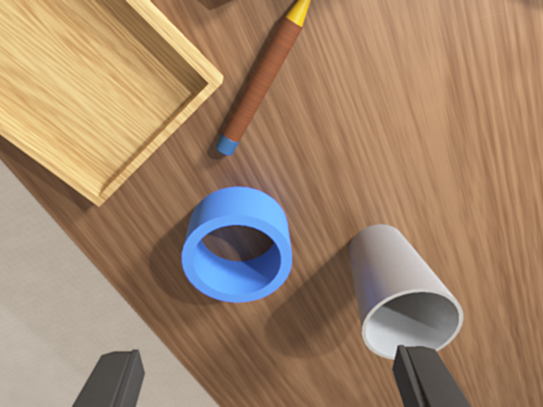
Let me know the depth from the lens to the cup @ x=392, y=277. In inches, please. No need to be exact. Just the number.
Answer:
12
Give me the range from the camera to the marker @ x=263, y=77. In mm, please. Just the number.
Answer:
302
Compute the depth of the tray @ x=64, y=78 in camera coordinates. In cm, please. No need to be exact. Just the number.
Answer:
31
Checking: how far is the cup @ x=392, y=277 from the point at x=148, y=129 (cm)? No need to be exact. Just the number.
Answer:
23
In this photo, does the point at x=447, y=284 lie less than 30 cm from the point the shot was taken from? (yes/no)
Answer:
no
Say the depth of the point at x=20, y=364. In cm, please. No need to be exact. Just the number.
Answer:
149
